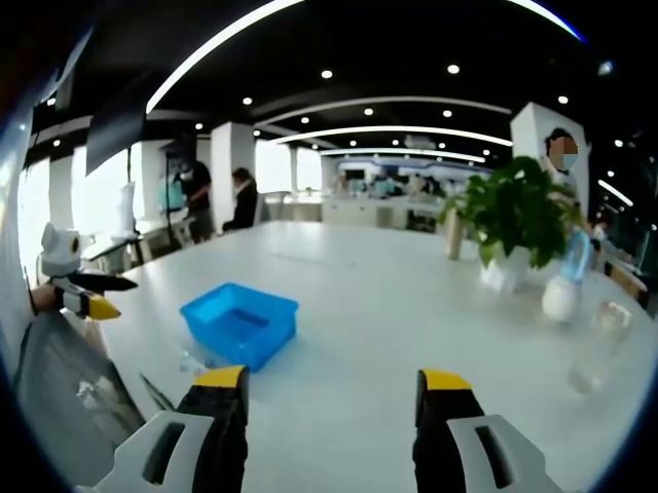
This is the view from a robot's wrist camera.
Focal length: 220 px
What's the camera depth reading for the surface at (238, 172)? Reply in plain English.
Around 5.9 feet.
how much further is the surface at (379, 169) than the surface at (433, 417) from the cam
Reply in plain English.
About 16.6 feet.
Which is farther away in this picture, the surface at (206, 256) or the surface at (278, 324)? Reply in plain English.
The more distant is the surface at (206, 256).
Say the depth of the surface at (343, 121). Reply in plain English.
13.7 feet, roughly.
The surface at (186, 124) is how far from the camera? Reply in plain English.
9.6 feet from the camera.
What's the distance between the surface at (379, 169) and the surface at (206, 256)? Reply in plain English.
My estimate is 17.3 feet.
